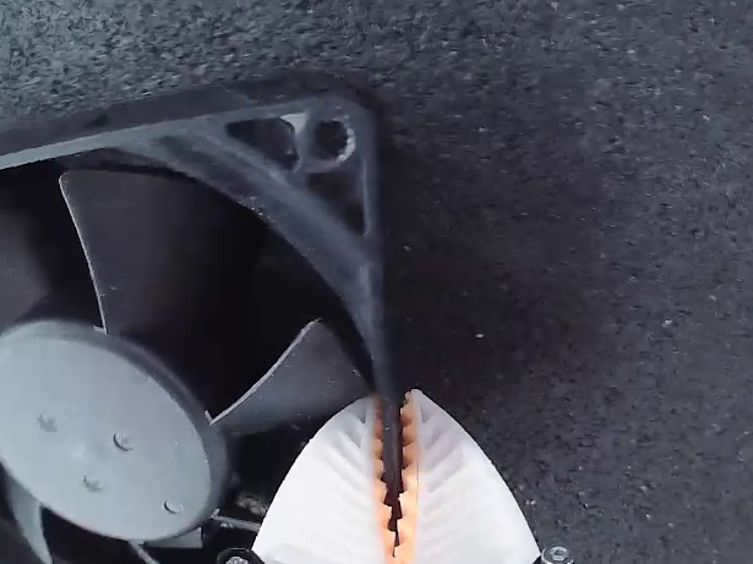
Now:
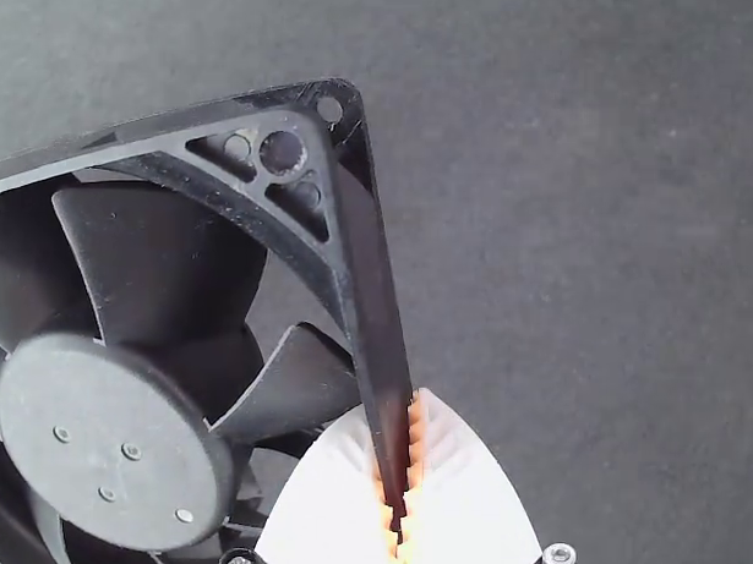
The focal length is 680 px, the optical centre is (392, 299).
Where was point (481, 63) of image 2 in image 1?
out of view
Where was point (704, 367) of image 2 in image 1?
[717, 518]
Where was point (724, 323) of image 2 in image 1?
out of view
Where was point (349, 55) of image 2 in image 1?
out of view
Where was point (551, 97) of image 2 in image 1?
out of view
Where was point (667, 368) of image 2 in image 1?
[643, 519]
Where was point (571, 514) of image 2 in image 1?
out of view
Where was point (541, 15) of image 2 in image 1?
out of view
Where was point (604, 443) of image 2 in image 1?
out of view
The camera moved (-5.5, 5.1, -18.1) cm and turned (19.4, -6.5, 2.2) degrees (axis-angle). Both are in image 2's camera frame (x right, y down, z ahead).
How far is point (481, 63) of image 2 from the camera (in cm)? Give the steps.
In image 1: out of view, so can't triangulate
Depth ≈ 28.0 cm
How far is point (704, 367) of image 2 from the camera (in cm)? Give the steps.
In image 1: (717, 518)
Lens distortion: too large to triangulate
Depth ≈ 27.3 cm
